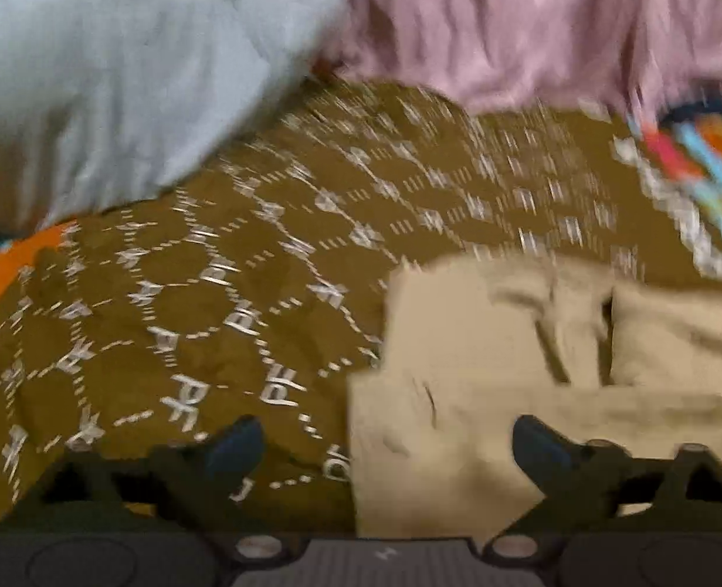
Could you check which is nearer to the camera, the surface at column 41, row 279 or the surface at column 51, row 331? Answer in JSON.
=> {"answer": "surface at column 51, row 331"}
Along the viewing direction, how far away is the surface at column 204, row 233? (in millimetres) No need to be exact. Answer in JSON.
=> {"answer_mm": 414}
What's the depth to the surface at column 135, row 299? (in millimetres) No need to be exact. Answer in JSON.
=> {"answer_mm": 333}
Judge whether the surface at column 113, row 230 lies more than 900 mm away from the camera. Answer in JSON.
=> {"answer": false}
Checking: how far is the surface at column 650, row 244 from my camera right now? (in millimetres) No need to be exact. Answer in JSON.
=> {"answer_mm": 436}
